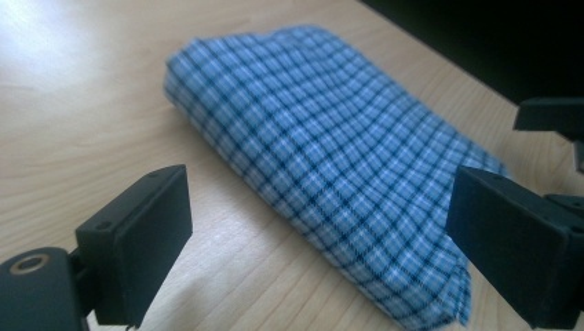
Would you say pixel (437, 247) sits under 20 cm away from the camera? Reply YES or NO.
YES

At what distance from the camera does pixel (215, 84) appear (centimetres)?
approximately 15 cm

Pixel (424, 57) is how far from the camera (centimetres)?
approximately 32 cm

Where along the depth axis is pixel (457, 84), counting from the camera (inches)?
approximately 12 in

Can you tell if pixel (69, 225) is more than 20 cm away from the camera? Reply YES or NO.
NO

